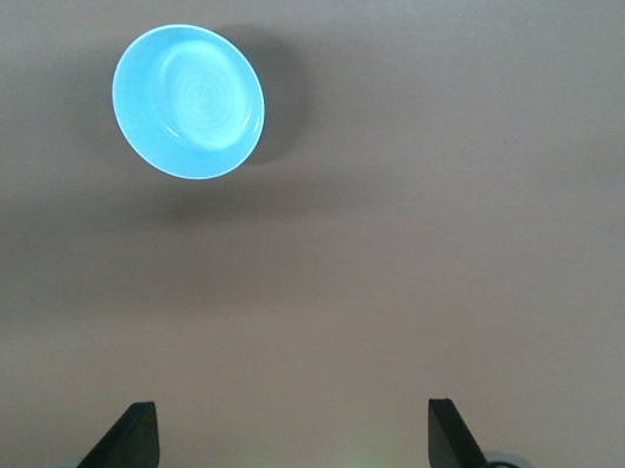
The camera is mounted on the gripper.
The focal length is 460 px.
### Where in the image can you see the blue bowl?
(188,101)

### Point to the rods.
Not in this picture.

